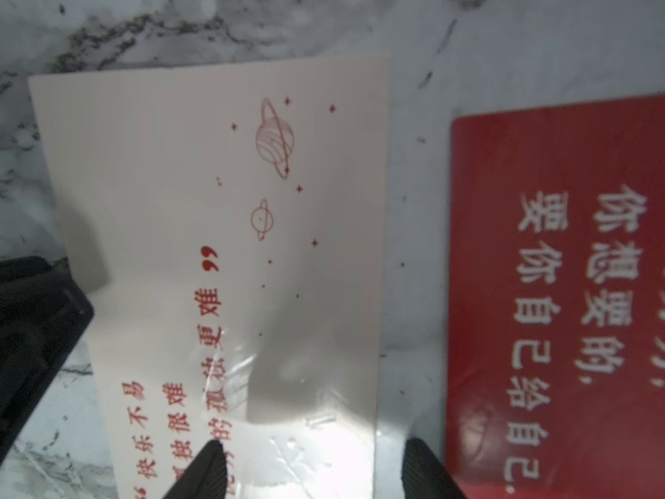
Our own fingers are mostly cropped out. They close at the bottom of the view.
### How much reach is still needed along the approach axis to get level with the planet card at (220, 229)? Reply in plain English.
2.6 cm more.

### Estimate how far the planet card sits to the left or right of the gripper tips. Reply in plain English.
It's 2.7 cm to the left.

